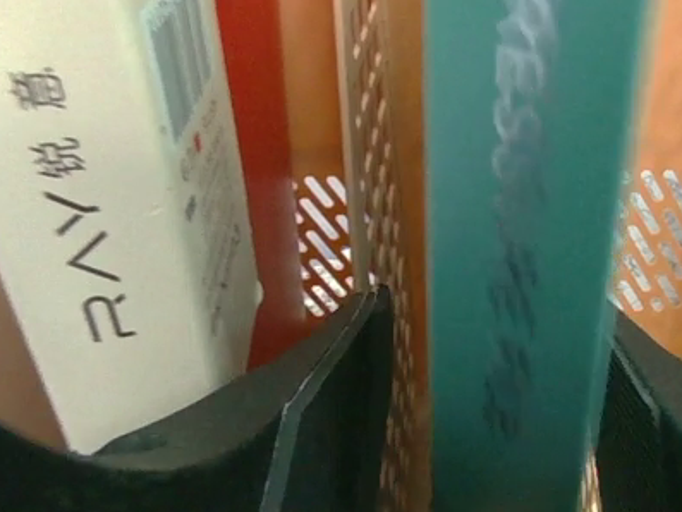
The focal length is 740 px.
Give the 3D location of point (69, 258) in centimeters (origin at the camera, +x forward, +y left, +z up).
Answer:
(9.7, 3.2, 0.0)

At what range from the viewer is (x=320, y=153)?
342mm

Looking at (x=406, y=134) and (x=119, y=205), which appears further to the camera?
(x=406, y=134)

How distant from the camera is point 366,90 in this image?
26.5cm

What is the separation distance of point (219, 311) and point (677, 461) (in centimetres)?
7.1

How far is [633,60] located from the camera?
0.055 metres

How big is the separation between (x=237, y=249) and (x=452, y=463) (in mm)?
58

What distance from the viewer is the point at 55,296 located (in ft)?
0.329

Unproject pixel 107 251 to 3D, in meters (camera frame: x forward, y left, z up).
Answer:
(0.097, 0.028, 0.001)

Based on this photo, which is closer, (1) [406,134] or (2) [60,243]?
(2) [60,243]

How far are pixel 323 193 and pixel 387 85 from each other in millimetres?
72

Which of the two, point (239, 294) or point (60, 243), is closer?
point (60, 243)

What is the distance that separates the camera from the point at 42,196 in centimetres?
9.2

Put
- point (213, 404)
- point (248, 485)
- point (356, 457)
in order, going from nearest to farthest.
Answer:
point (248, 485), point (213, 404), point (356, 457)

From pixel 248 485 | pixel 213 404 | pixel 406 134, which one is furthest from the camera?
pixel 406 134

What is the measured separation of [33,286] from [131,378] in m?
0.018

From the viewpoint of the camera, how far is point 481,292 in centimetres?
7.5

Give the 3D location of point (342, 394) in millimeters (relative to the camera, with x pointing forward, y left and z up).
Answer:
(105, -1, -19)

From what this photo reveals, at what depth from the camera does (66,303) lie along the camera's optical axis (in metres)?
0.101

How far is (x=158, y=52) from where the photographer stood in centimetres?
9.2

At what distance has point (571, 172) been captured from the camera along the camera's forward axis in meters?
0.063

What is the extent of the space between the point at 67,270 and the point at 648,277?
318mm

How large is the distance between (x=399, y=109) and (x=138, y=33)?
234 mm
